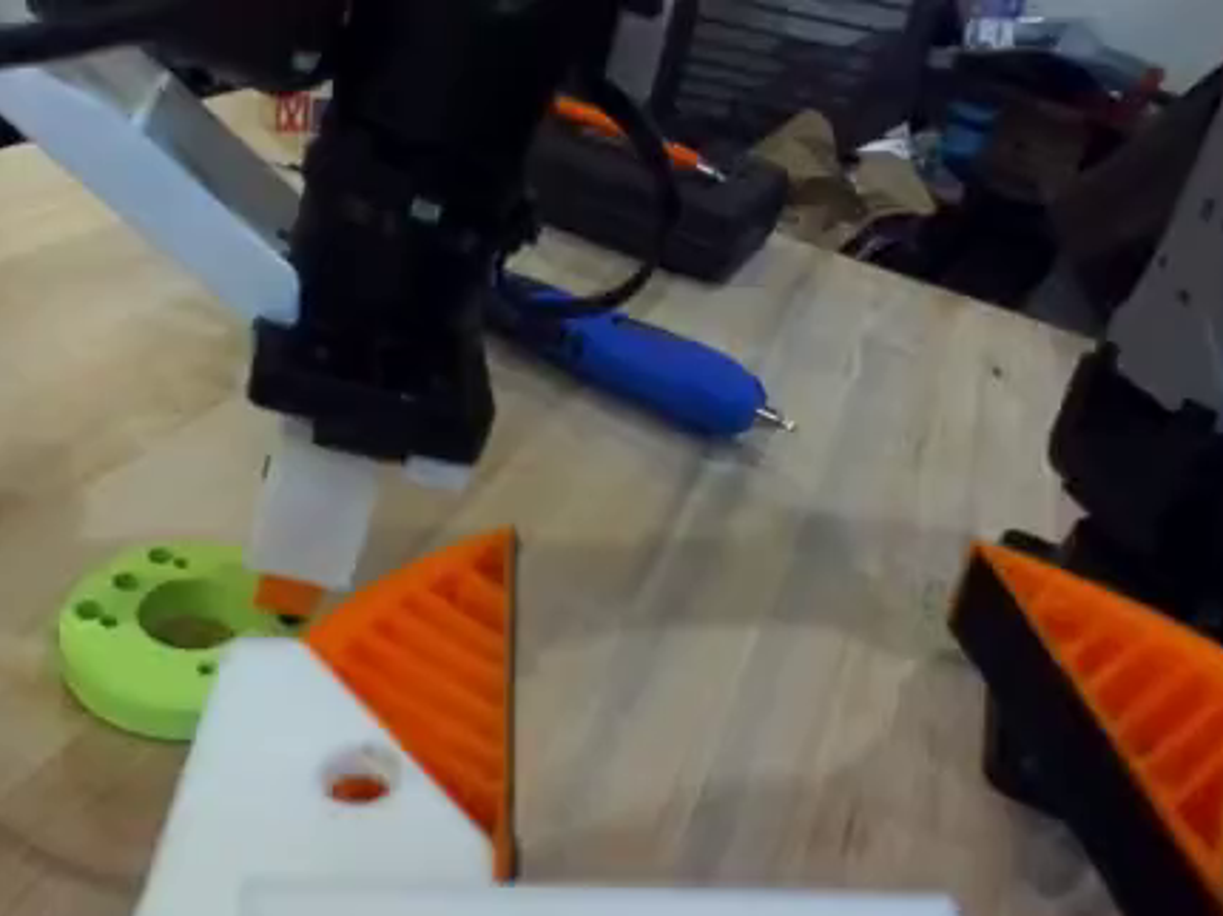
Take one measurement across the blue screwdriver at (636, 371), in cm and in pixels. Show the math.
Actual size ~ 4.4 cm
Endpoints: (623, 400), (657, 328)
Size in pixels = sqrt((657 - 623)**2 + (400 - 328)**2) = 80 px
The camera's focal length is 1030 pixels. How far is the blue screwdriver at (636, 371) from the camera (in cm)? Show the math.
Distance = focal length * actual size / size in pixels = 1030 * 4.4 / 80 = 56.6 cm
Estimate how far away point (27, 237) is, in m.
0.625
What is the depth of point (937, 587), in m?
0.513
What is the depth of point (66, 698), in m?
0.352
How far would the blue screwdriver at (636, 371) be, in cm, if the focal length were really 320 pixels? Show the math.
Distance = focal length * actual size / size in pixels = 320 * 4.4 / 80 = 17.6 cm
